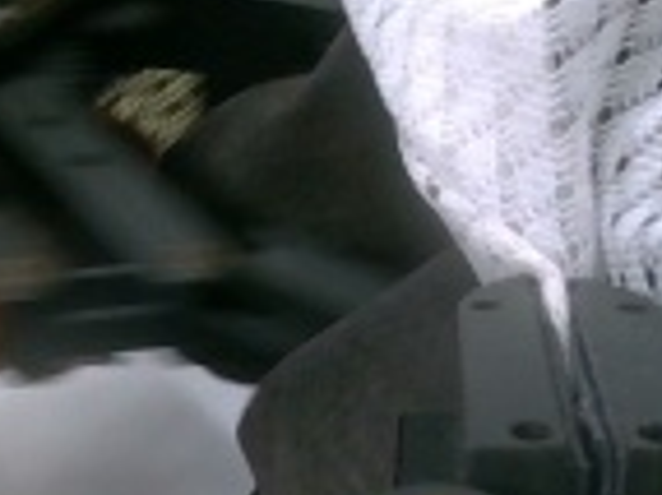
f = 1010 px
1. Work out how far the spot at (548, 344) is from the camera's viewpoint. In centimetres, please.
9.3 cm
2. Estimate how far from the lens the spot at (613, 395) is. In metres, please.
0.080 m
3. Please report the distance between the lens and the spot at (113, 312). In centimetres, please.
15.4 cm
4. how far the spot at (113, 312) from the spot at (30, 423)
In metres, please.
0.168 m
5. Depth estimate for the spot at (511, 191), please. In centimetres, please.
12.0 cm
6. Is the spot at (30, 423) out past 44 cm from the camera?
no
